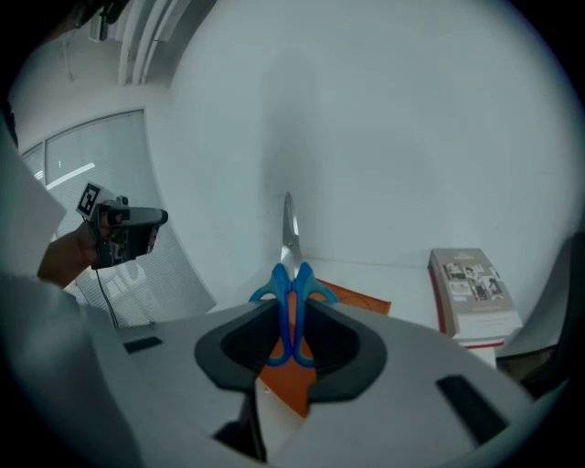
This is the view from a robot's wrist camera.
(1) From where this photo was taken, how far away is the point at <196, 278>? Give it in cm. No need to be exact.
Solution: The point at <196, 278> has a depth from the camera of 118 centimetres.
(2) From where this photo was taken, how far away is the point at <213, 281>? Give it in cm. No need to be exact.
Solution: The point at <213, 281> has a depth from the camera of 118 centimetres.
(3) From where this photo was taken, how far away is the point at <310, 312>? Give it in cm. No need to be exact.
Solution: The point at <310, 312> has a depth from the camera of 9 centimetres.
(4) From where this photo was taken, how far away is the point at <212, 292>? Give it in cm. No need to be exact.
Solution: The point at <212, 292> has a depth from the camera of 131 centimetres.
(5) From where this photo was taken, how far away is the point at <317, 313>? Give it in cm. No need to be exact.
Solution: The point at <317, 313> has a depth from the camera of 9 centimetres.
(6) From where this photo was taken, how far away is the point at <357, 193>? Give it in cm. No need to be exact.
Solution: The point at <357, 193> has a depth from the camera of 38 centimetres.
